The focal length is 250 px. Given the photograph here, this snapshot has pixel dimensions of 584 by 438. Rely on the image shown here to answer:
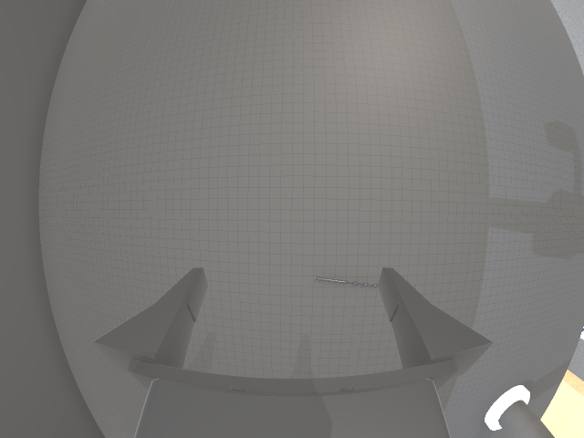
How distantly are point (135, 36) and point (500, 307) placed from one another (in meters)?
0.62

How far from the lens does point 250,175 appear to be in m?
0.24

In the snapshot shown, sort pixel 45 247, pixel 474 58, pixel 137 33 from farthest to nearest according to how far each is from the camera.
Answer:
pixel 45 247 → pixel 137 33 → pixel 474 58

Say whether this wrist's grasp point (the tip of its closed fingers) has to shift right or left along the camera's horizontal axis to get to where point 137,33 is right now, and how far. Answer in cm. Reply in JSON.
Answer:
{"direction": "left", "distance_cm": 22.9}

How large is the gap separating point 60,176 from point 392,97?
476 mm

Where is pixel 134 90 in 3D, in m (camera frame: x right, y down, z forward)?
(-0.204, -0.166, 0.249)

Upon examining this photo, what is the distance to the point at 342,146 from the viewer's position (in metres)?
0.23

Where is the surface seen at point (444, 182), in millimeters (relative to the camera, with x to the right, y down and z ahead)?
(157, -38, 222)

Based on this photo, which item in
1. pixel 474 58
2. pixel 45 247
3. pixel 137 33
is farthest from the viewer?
pixel 45 247

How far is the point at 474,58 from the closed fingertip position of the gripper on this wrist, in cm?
33.4

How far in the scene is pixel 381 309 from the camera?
23.6 cm

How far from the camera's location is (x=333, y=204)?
235 mm

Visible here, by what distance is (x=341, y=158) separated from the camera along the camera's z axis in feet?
0.76

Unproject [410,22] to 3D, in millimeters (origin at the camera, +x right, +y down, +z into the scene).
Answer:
(143, -238, 212)

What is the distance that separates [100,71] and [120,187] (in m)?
0.20

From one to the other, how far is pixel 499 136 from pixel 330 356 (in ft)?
1.05

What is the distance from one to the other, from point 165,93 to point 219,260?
0.678 ft

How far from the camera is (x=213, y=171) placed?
244mm

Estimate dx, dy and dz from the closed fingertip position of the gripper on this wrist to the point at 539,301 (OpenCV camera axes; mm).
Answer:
(349, 86, 90)

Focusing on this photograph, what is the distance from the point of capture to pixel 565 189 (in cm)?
20.0

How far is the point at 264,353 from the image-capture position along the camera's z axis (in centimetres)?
25.1

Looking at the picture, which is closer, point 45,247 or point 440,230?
point 440,230

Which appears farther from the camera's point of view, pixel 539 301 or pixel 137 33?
pixel 137 33

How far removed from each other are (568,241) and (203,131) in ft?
1.70

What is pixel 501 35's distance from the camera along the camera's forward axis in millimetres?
196

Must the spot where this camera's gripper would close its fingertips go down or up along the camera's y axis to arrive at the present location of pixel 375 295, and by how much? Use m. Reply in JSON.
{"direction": "down", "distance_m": 0.047}
